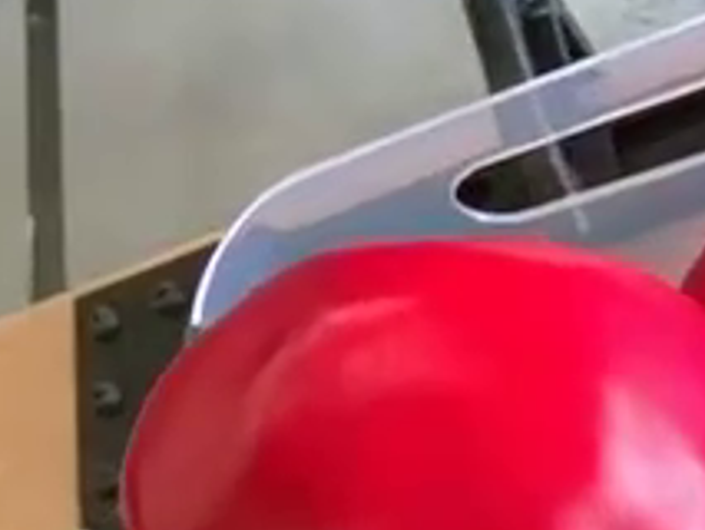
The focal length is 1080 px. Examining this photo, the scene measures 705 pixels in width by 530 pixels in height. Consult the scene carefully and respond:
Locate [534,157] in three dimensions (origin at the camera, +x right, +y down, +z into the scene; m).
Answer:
(0.030, -0.017, 0.181)

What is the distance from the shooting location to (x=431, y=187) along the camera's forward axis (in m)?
0.180

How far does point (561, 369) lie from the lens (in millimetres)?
81

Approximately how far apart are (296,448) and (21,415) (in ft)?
0.867

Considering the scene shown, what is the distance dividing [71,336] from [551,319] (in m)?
0.261

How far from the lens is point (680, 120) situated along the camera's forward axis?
0.575 ft

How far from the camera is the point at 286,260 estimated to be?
19.2 cm

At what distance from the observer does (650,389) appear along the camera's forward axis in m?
0.081

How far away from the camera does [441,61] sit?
4.687ft

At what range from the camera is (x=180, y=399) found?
92 mm

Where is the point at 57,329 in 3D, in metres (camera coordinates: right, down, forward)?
(-0.090, 0.020, 0.330)

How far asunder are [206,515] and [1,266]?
184.7cm

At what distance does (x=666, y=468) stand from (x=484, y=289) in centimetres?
2.0

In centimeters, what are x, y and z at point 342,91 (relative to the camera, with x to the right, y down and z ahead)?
(-1.2, -23.1, 150.0)

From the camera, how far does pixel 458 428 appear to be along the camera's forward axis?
0.258 feet

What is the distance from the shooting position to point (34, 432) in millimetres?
319

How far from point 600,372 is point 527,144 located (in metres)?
0.095
